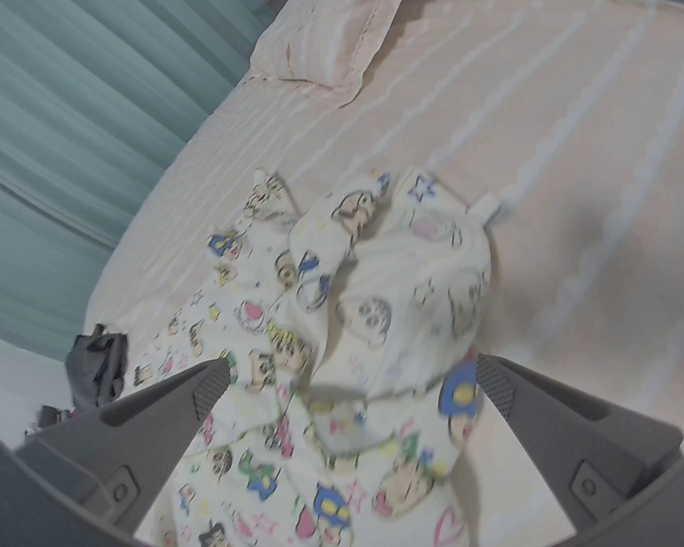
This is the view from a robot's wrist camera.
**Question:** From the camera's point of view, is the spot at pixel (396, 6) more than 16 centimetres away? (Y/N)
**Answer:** Y

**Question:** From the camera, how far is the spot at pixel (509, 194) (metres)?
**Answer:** 0.171 metres.

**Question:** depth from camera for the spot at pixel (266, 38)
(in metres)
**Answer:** Its depth is about 0.574 metres.

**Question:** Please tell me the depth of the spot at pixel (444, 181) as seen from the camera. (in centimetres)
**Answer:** Looks like 20.6 centimetres.

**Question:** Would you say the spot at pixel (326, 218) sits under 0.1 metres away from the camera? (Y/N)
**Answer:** N

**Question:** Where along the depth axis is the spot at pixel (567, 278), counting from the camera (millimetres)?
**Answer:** About 133 millimetres from the camera.

